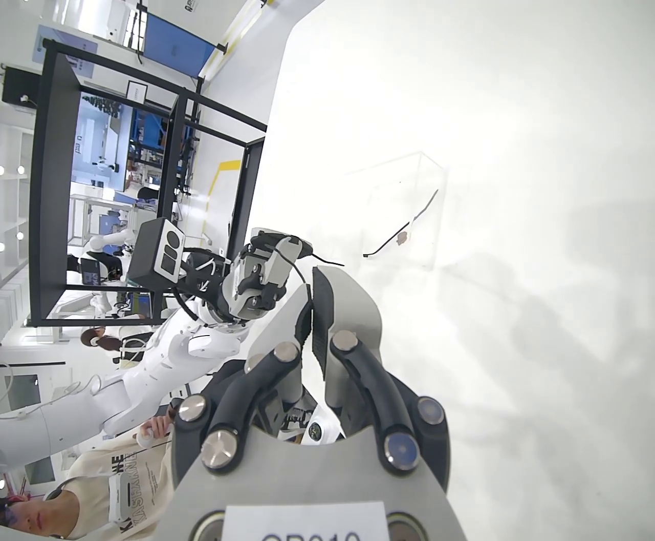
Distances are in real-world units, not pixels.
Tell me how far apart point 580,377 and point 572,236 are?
0.087 metres

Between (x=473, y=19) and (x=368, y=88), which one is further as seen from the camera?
(x=368, y=88)

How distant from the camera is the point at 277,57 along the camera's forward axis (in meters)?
2.047

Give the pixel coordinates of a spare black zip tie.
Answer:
(391, 238)

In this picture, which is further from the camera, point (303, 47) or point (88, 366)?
point (88, 366)

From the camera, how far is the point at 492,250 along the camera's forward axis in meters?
0.185

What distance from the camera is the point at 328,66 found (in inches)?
15.11

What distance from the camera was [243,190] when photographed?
1.237 m

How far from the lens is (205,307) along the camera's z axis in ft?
1.044

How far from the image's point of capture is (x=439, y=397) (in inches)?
8.23

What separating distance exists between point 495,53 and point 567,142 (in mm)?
106

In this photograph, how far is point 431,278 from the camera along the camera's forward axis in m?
0.223

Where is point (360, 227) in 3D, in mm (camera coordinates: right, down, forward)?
(52, -49, 299)

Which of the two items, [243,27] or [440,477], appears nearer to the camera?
[440,477]

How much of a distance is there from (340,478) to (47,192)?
38.32 inches

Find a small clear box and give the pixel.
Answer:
[400,204]

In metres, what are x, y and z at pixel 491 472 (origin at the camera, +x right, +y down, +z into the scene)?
(0.130, 0.149, 0.172)

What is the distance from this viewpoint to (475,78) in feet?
0.659

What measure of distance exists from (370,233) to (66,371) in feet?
15.136
